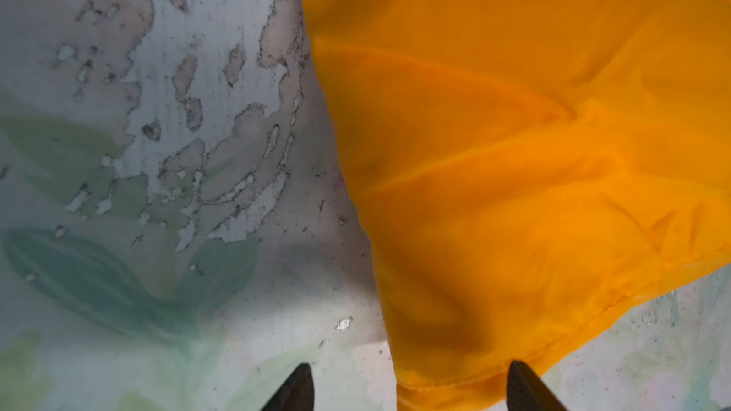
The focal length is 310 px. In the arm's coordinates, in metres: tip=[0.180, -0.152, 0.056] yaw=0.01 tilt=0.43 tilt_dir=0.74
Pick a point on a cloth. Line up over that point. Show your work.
Cloth: pixel (593, 133)
Spot straight below the gripper: (371, 295)
Gap right in the image ≈ 0.068 m
Gap up in the image ≈ 0.067 m
Image right, in the arm's axes = (cos(yaw), sin(yaw)) = (cos(0.01), sin(0.01)) = (1.000, 0.010)
Image up, in the arm's axes = (-sin(yaw), cos(yaw)) = (-0.010, 1.000)
Move = gap right × image right + gap up × image up = 0.068 × (1.000, 0.010) + 0.067 × (-0.010, 1.000) = (0.067, 0.068) m
New position = tip + move = (0.180, -0.152) + (0.067, 0.068) = (0.247, -0.084) m
Length of the move = √(0.067² + 0.068²) = 0.095 m
Lined up to begin with (within 0.02 m)? 0.095 ≥ 0.02, so no
